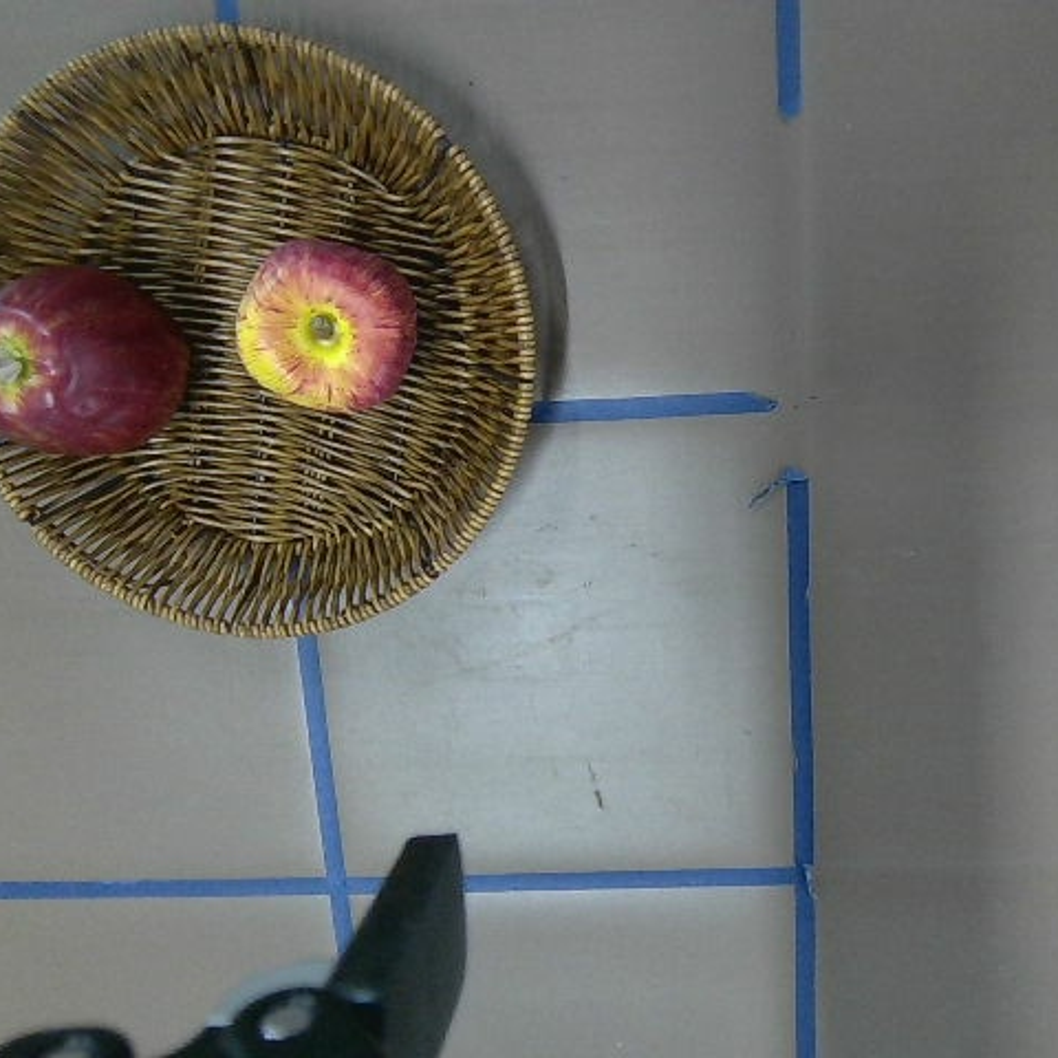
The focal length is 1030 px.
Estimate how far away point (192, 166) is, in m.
0.447
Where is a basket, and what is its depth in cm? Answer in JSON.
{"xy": [181, 153], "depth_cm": 44.5}
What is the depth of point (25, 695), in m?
0.520
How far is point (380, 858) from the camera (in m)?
0.537
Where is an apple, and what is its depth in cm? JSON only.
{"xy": [327, 314], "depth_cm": 40.1}
